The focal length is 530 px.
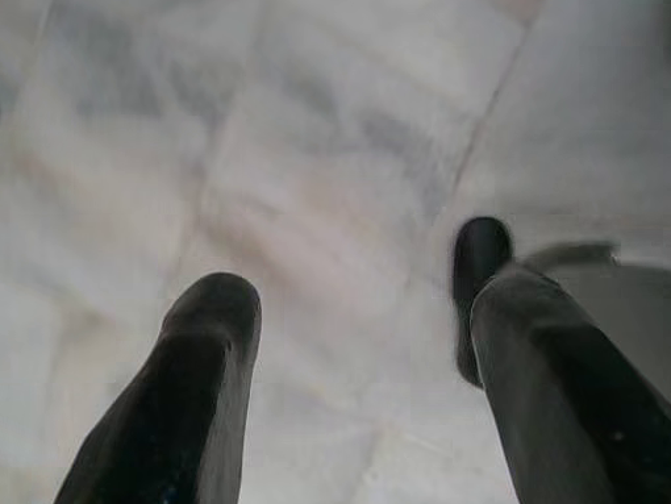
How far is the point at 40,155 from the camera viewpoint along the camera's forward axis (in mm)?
654

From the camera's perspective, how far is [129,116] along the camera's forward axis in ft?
2.088

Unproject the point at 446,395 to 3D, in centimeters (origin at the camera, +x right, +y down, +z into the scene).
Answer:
(13.0, 16.8, 61.3)

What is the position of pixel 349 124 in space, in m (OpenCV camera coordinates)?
(0.016, -0.144, 0.610)

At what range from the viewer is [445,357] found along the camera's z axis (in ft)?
2.017

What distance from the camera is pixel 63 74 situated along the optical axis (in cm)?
64.4

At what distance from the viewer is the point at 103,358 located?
656 millimetres

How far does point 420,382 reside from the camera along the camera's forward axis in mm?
616

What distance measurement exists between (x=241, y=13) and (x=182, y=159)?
0.179 m

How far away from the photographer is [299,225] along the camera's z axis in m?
0.626

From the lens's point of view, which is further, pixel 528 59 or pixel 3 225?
pixel 3 225

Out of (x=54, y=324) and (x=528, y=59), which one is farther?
(x=54, y=324)

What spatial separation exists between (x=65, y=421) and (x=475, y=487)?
0.526 meters

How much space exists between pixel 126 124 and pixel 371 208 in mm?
309

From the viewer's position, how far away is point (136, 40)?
0.630 meters

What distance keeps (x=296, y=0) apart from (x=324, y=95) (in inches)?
4.32

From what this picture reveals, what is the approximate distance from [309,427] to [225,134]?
1.182 feet

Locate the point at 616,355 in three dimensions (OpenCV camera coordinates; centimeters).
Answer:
(3.7, 1.4, 7.0)

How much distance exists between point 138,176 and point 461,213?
38.3 cm

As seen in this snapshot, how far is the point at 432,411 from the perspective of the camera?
61.5cm
